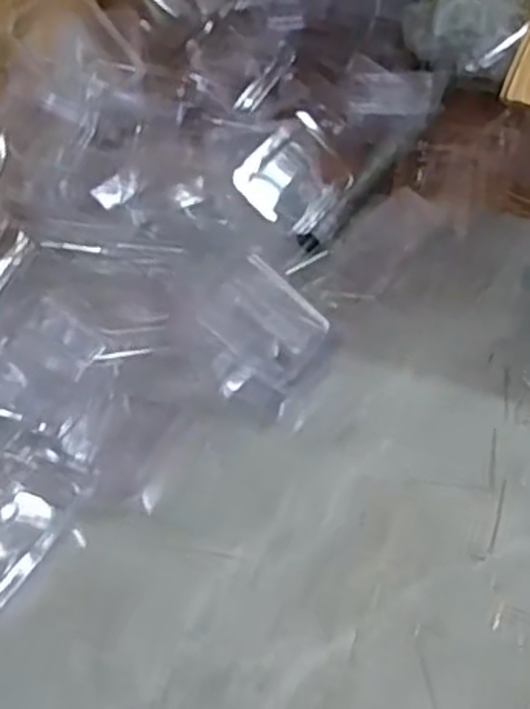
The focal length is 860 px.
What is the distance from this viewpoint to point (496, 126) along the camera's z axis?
2.561ft

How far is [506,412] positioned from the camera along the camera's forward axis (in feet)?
1.774

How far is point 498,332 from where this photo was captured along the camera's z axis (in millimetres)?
596

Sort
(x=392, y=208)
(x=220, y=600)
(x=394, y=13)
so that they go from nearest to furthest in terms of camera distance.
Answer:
(x=220, y=600)
(x=392, y=208)
(x=394, y=13)

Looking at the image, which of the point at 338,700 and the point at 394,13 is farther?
the point at 394,13

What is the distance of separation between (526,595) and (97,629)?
225 mm

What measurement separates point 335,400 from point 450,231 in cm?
19.9

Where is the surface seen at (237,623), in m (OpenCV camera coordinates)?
(-0.013, 0.138, 0.449)

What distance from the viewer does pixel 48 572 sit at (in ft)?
1.598

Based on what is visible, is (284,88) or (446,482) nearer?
(446,482)

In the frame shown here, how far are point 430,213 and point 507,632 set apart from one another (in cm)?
35.5

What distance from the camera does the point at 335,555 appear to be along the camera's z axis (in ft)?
1.550

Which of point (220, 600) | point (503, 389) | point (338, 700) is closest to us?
point (338, 700)

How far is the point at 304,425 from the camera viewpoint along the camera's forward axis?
539mm

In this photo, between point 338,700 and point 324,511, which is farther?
point 324,511

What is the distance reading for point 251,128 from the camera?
0.691 m

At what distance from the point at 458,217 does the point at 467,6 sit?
267 mm

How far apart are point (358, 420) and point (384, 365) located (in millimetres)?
53

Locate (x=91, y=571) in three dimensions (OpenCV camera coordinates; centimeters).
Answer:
(-9.4, 11.8, 48.3)

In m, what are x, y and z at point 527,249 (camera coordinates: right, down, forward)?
(0.205, -0.081, 0.648)

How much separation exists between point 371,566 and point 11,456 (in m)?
0.224

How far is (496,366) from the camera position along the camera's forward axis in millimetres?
572

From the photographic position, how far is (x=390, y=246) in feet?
2.161
